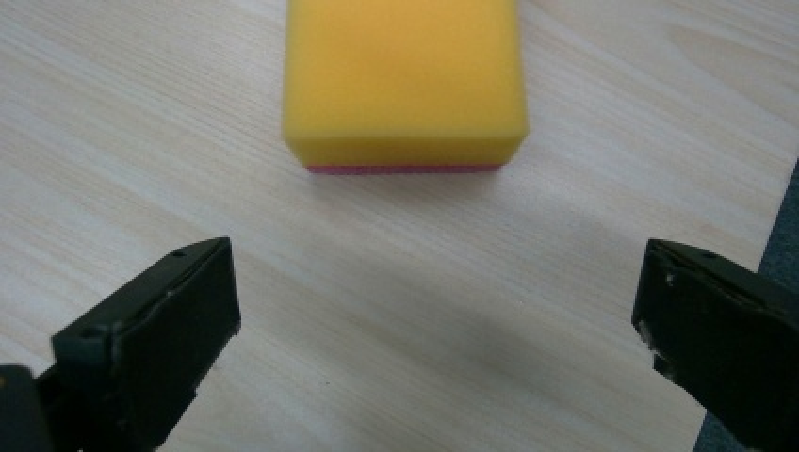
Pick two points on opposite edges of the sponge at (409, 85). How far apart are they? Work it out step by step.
Physical size ≈ 6.6 cm
Edges: (283, 85), (522, 85)
Apparent size = 522 − 283 = 239 px
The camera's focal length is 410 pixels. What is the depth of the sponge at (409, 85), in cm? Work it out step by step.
Depth = focal length × physical size ÷ apparent size = 410 × 6.6 ÷ 239 = 11.3 cm
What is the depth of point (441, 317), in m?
0.134
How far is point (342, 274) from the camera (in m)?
0.137
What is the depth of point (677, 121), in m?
0.145
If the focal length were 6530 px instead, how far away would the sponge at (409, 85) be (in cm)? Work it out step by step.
Depth = focal length × physical size ÷ apparent size = 6530 × 6.6 ÷ 239 = 180.3 cm
